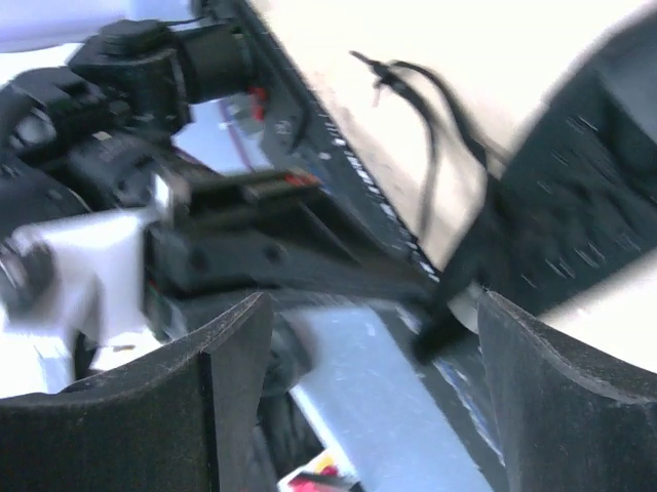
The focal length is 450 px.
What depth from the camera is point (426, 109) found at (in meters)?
0.289

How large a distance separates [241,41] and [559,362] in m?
0.410

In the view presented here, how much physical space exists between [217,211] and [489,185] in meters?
0.140

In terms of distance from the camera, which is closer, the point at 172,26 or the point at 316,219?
the point at 316,219

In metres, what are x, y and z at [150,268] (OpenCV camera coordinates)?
(-0.076, 0.010, 0.200)

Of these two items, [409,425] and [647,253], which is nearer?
[647,253]

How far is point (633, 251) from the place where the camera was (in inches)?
6.61

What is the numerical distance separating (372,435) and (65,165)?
50.8cm

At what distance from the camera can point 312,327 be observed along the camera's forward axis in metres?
0.617

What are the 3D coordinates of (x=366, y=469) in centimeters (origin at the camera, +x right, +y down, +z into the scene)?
(6.2, 35.7, 69.8)

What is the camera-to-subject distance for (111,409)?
0.064m

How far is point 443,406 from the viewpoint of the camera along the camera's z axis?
42.1cm

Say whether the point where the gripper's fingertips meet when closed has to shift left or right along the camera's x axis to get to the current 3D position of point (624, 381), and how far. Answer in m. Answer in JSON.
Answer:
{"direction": "right", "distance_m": 0.034}

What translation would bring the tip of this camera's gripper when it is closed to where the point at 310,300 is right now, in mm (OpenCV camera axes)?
(-24, 9, 73)

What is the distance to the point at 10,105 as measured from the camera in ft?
0.916

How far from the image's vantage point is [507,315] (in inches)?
4.44

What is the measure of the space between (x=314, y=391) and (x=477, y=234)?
1.867 feet

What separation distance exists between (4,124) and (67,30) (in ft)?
1.552

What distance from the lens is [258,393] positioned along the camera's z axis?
13.4 centimetres

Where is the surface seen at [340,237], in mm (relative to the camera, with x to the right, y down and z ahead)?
(7, -5, 241)

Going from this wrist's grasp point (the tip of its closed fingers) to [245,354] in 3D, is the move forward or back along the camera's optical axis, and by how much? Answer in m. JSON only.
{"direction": "back", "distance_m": 0.028}

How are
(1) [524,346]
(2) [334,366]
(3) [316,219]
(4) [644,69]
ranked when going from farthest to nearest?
(2) [334,366]
(3) [316,219]
(4) [644,69]
(1) [524,346]

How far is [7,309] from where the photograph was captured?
0.157 m

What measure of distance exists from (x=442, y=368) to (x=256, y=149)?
310 mm

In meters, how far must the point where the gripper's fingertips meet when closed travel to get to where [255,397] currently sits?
0.048

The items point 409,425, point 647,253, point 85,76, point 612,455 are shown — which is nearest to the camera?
point 612,455

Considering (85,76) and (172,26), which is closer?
(85,76)
